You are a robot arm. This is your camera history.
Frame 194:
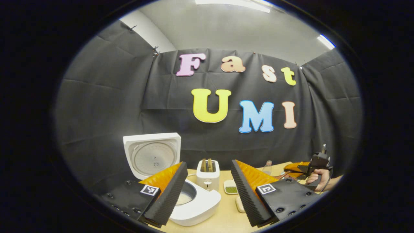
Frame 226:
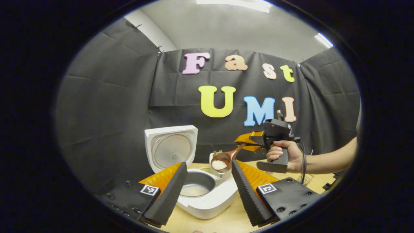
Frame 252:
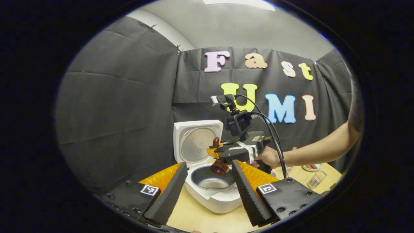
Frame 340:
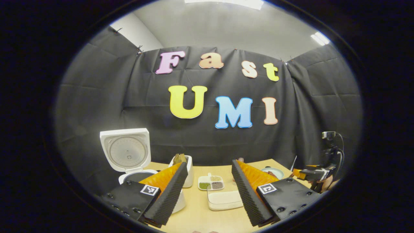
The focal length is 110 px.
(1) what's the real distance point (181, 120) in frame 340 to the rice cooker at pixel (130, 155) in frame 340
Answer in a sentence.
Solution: My estimate is 57.4 centimeters.
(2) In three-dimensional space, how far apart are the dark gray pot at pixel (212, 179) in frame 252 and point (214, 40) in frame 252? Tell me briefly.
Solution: About 285.3 centimeters.
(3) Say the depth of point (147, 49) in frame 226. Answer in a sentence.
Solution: It's about 75.3 centimeters away.
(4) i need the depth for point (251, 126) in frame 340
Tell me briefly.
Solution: Maybe 92.8 centimeters.
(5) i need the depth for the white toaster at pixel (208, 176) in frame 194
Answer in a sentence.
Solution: It's 48.3 centimeters away.
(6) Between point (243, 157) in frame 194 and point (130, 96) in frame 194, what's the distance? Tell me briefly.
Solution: approx 122.5 centimeters
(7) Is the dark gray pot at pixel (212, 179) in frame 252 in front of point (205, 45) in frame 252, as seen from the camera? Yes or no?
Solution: Yes
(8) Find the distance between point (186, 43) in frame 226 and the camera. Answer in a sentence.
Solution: It's about 187.0 centimeters away.
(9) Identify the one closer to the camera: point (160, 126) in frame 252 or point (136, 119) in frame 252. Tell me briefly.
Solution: Point (136, 119) in frame 252.
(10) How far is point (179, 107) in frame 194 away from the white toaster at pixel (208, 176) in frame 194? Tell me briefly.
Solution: Roughly 67.8 centimeters in a straight line.
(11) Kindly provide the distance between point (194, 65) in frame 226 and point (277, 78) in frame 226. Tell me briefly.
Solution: approx 96.5 centimeters
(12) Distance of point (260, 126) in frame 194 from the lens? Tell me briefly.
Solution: Roughly 87.4 centimeters from the viewpoint.
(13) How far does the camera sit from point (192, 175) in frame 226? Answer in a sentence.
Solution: Its depth is about 49.8 centimeters.
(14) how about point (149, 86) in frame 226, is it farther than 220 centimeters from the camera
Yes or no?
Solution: No
